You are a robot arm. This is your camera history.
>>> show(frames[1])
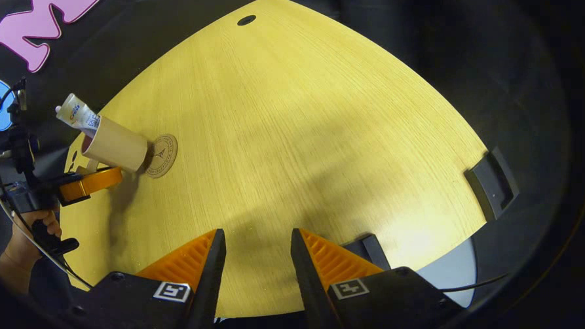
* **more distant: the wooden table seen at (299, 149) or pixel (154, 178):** pixel (154, 178)
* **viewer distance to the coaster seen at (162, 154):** 316 millimetres
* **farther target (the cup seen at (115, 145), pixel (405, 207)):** the cup seen at (115, 145)
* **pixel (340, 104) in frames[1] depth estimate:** 255 millimetres
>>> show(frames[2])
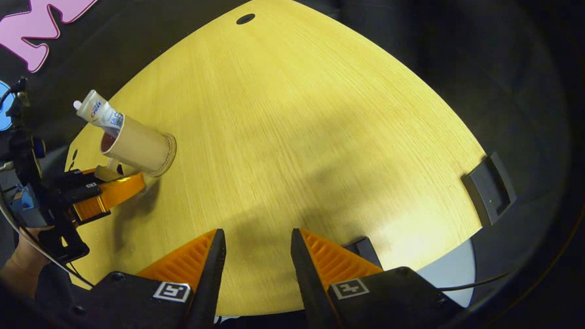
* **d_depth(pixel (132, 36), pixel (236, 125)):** 69 millimetres
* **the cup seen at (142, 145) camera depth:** 259 millimetres
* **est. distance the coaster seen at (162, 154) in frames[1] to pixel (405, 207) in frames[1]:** 369 millimetres
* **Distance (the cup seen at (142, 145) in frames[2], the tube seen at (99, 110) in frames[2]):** 96 millimetres
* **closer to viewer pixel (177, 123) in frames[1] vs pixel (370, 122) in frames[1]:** pixel (370, 122) in frames[1]
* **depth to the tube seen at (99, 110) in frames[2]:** 199 millimetres
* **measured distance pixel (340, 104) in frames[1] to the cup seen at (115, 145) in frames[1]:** 329 millimetres
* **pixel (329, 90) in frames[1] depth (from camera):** 267 millimetres
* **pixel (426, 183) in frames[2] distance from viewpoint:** 193 millimetres
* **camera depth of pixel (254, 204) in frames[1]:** 241 millimetres
